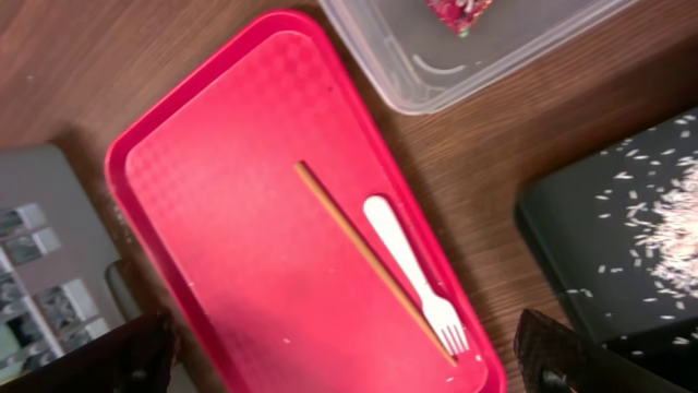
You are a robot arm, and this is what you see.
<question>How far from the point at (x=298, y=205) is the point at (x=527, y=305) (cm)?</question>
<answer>22.2 cm</answer>
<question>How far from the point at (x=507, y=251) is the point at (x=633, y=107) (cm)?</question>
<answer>13.7 cm</answer>
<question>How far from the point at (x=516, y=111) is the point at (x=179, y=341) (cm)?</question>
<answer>45.1 cm</answer>
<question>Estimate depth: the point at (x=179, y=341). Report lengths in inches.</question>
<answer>17.3 in</answer>
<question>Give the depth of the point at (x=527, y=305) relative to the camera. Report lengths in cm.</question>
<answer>30.1 cm</answer>
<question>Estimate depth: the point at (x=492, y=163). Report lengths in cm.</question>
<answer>28.3 cm</answer>
